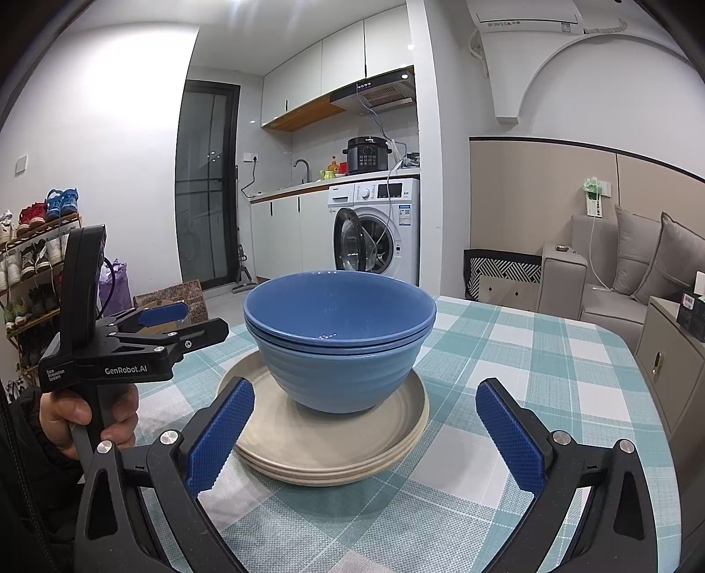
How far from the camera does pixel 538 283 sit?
148.2 centimetres

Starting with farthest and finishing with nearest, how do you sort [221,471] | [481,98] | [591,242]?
[481,98], [591,242], [221,471]

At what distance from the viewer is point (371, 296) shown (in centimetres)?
30.2

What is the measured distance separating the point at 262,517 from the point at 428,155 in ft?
4.834

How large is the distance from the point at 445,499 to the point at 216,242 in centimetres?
265.8

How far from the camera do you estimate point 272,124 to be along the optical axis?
7.201ft

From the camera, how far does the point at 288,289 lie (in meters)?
0.285

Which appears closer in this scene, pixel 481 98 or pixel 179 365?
pixel 179 365

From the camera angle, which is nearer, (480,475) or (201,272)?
(480,475)

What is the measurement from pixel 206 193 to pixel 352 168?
4.820 ft

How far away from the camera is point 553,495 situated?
0.041m

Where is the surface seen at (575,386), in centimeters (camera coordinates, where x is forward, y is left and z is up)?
(25.9, -27.1, -10.5)

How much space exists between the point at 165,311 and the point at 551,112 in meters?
2.105

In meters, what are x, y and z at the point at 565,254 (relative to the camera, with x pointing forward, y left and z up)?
(0.872, -0.818, 0.208)

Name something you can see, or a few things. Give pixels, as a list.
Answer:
- shoe rack [31, 273]

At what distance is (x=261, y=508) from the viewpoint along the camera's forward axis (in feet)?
0.474

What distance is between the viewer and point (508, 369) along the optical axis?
0.321 m

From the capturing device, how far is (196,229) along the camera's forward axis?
80.83 inches
